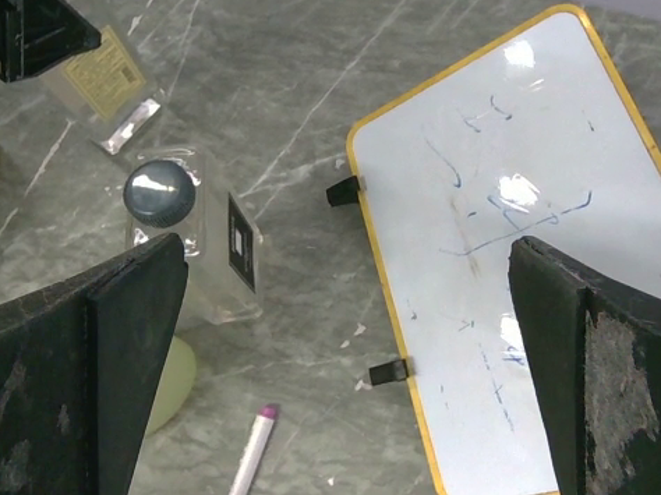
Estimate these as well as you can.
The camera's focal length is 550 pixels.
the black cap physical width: 0.035 m
